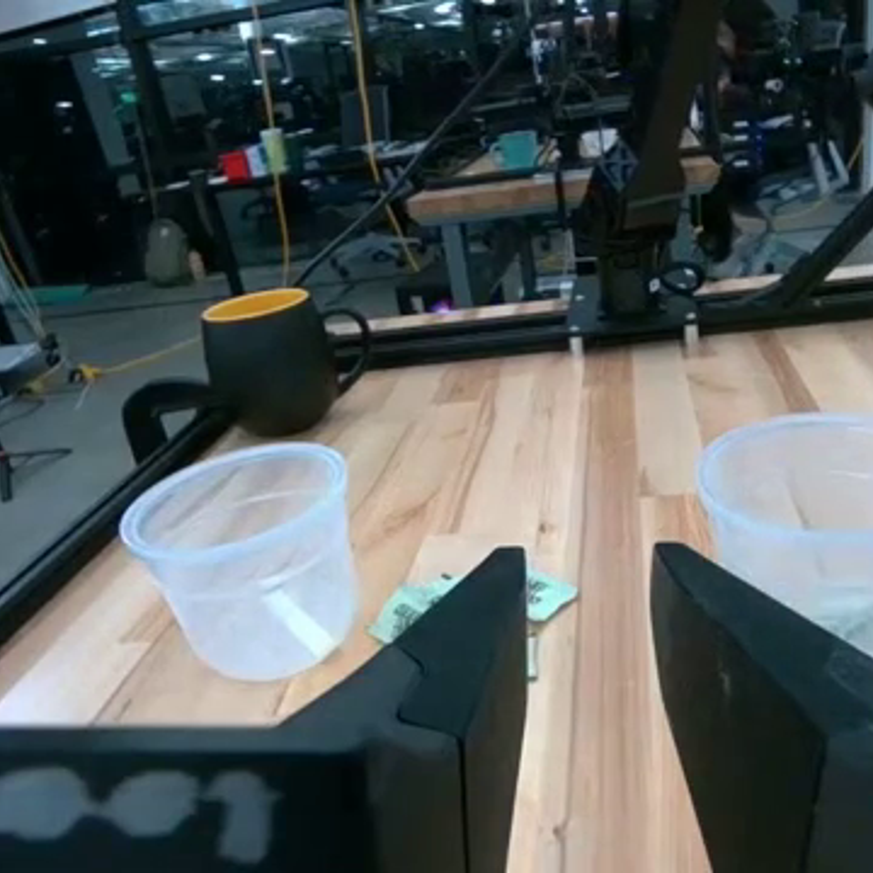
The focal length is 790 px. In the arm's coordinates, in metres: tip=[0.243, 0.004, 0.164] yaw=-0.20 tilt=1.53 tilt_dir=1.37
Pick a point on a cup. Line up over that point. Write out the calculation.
Cup: pixel (840, 493)
Spot straight below the gripper: below the image
Offset right in the image ≈ 0.110 m
Offset up in the image ≈ 0.202 m
Image right, in the arm's axes = (cos(yaw), sin(yaw)) = (cos(-0.20), sin(-0.20)) = (0.980, -0.199)
Image up, in the arm's axes = (-sin(yaw), cos(yaw)) = (0.199, 0.980)
Move = offset right × image right + offset up × image up = 0.110 × (0.980, -0.199) + 0.202 × (0.199, 0.980) = (0.148, 0.176) m
Goal = tip + move = (0.243, 0.004) + (0.148, 0.176) = (0.391, 0.180) m
Length of the move = √(0.148² + 0.176²) = 0.230 m
Lined up already (within 0.02 m)? 0.230 ≥ 0.02, so no
